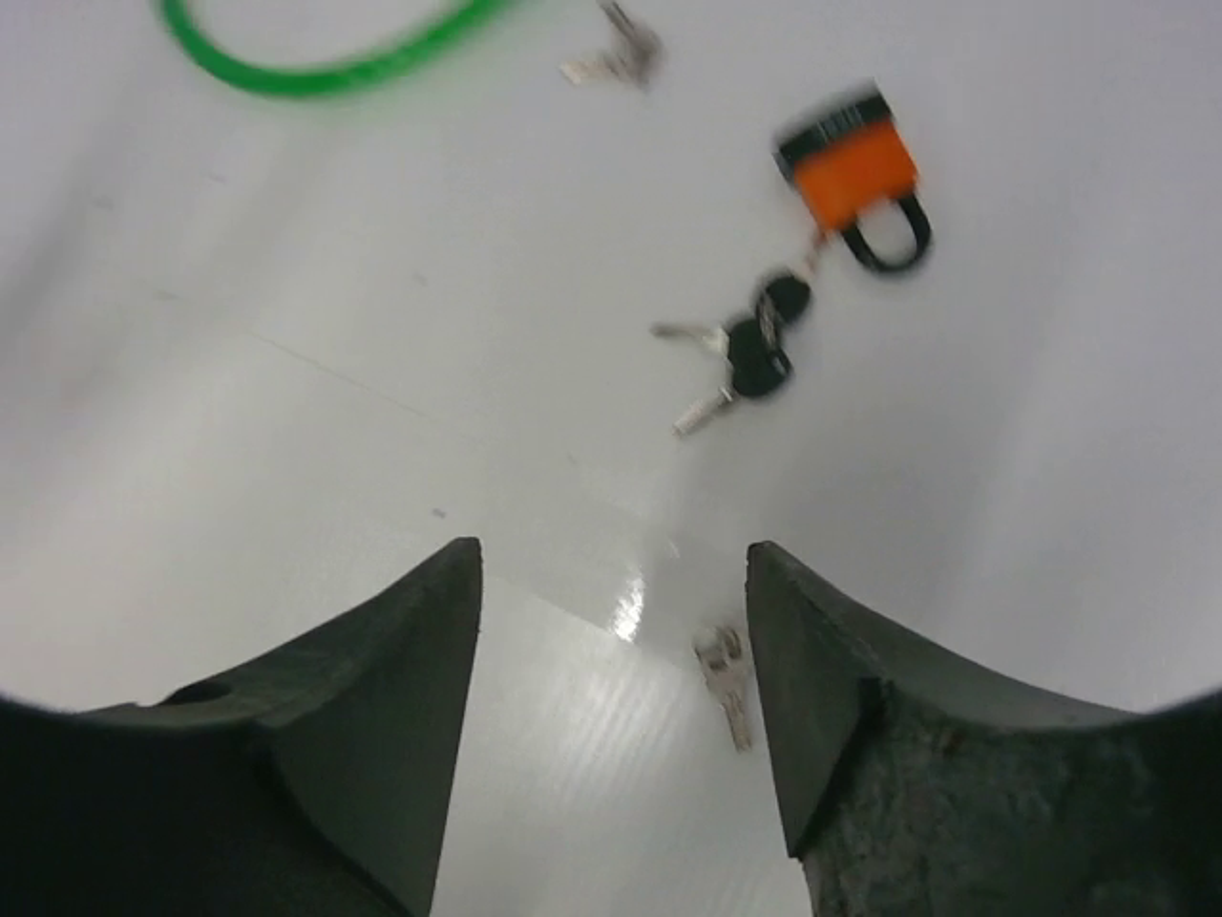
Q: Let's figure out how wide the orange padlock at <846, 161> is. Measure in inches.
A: 1.7 in
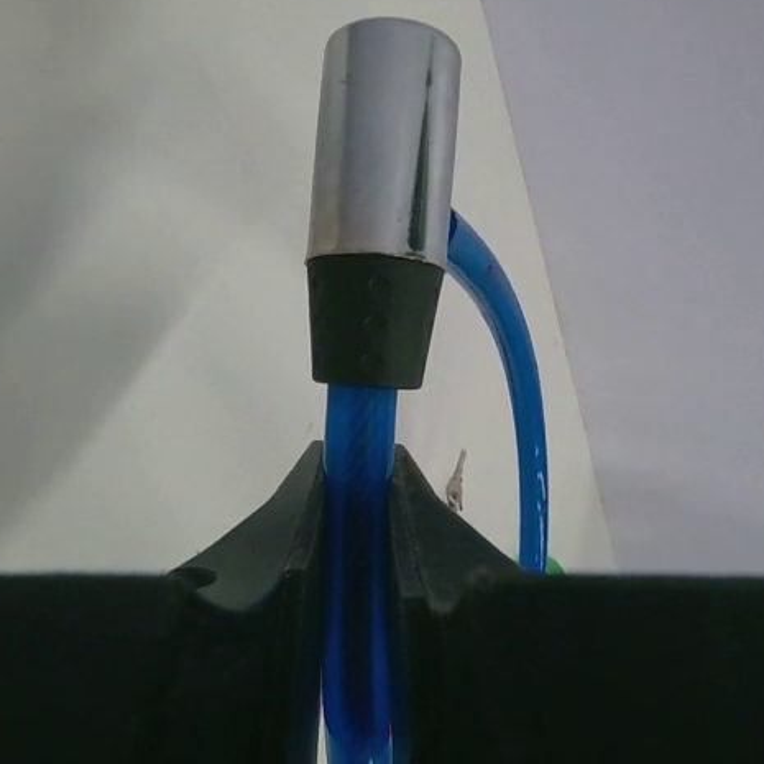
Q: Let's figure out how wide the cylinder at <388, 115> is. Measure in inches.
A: 0.9 in
